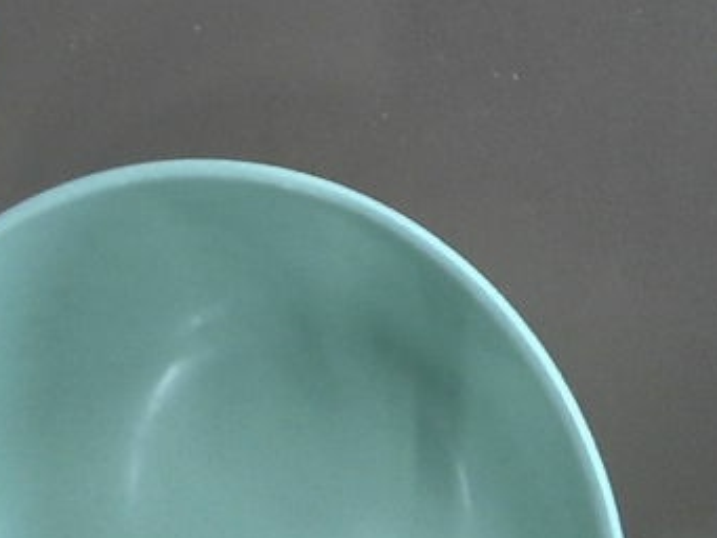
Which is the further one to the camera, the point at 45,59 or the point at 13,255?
the point at 45,59

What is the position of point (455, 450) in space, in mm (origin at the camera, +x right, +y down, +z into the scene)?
(19, 36, 197)

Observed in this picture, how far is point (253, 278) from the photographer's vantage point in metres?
0.195

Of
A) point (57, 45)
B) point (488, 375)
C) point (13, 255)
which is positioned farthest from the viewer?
point (57, 45)

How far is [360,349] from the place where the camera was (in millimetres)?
201

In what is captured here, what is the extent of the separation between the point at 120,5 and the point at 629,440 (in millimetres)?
145

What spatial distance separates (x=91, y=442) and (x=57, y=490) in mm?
11

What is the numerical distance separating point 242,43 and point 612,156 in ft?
0.276

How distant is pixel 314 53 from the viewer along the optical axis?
0.209 metres

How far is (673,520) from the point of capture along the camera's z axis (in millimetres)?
190

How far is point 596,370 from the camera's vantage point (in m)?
0.194

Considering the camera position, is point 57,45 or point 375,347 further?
point 57,45

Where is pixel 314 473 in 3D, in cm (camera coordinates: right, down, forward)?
(-0.9, 4.1, 20.4)

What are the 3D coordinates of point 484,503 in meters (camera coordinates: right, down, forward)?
(0.025, 0.046, 0.195)

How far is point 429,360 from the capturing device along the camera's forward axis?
0.649 ft

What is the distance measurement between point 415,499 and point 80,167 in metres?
0.103

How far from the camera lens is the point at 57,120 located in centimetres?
22.4

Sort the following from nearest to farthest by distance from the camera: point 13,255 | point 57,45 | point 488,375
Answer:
point 13,255, point 488,375, point 57,45

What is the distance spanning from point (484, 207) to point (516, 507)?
6.0cm

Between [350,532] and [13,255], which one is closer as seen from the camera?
[13,255]

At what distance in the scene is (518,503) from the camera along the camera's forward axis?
19.1 centimetres

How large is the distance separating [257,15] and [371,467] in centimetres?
9.9

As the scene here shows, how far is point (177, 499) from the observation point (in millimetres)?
210
